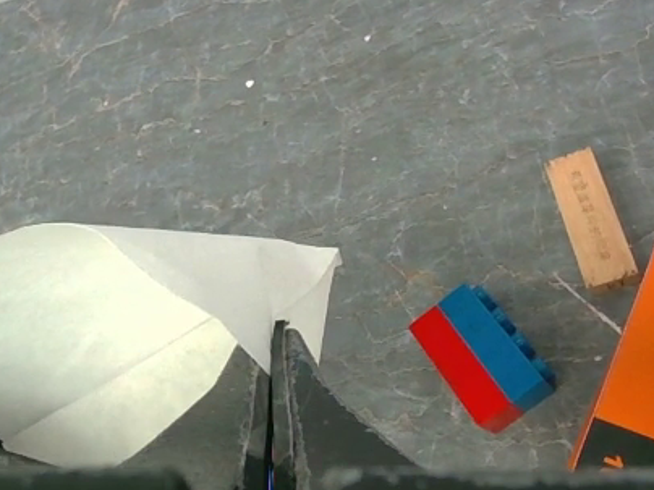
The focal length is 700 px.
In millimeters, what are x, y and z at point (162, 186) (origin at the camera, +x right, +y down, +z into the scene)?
(-129, -45, 541)

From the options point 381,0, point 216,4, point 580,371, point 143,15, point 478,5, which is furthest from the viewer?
point 143,15

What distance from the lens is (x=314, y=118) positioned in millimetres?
491

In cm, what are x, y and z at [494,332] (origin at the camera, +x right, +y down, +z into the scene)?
(8.2, 4.3, 34.8)

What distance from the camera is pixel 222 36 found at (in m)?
0.57

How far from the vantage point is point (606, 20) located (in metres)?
0.41

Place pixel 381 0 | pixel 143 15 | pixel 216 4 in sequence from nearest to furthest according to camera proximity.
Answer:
1. pixel 381 0
2. pixel 216 4
3. pixel 143 15

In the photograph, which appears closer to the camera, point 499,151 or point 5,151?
point 499,151

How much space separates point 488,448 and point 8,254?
0.892 ft

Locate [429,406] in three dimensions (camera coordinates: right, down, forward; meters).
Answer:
(0.055, 0.088, 0.383)

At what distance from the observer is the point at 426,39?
47.0 cm

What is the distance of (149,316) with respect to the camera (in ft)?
0.52

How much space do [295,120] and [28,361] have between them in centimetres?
36.0

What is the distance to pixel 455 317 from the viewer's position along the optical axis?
36.1 centimetres

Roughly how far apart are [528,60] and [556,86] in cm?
2.6

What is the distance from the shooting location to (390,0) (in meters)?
0.50

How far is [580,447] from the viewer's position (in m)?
0.29

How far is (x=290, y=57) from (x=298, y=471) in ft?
1.57

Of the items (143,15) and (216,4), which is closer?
(216,4)

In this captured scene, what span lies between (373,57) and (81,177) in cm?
27.4

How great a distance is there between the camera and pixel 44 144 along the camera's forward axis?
636mm

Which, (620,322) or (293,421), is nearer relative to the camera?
(293,421)
